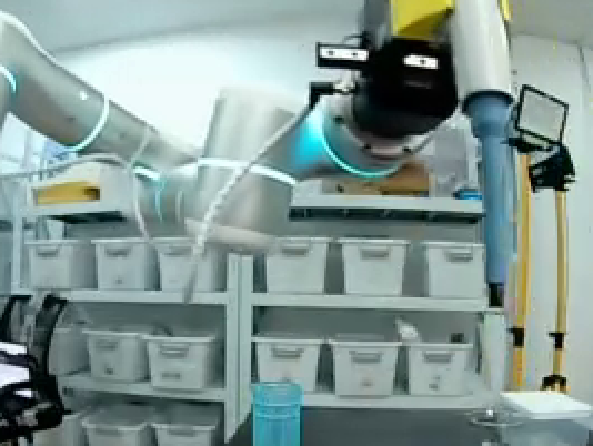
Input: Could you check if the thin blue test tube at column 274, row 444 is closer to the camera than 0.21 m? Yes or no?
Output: Yes
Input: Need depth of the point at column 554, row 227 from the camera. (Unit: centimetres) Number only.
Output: 233.9
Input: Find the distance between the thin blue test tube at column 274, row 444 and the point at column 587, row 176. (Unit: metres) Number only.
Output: 2.907
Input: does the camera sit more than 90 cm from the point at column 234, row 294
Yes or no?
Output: Yes
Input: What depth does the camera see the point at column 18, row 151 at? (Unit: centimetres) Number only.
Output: 260.4
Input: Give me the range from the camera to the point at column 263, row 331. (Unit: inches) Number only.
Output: 85.5
